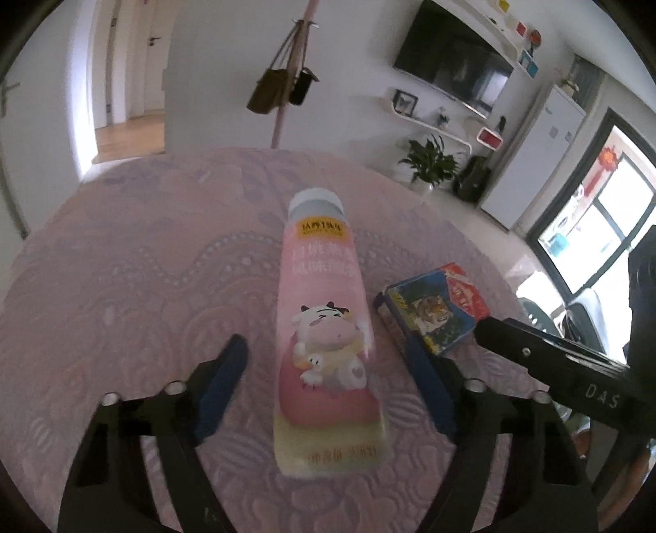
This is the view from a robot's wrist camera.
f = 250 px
what is distance of the pink table cover to the camera
Report lengths in inches. No need to be exact.
Answer: 6in
Estimate how far from the lens the pink drink bottle is. Report lengths in inches. No need to be exact.
Answer: 3in
Would the pink drink bottle go between two walls 0.9in apart? Return a boolean.
Answer: false
